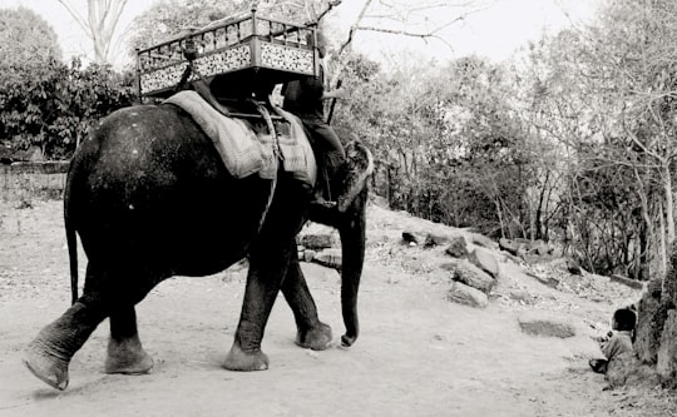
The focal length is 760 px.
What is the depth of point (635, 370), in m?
5.273
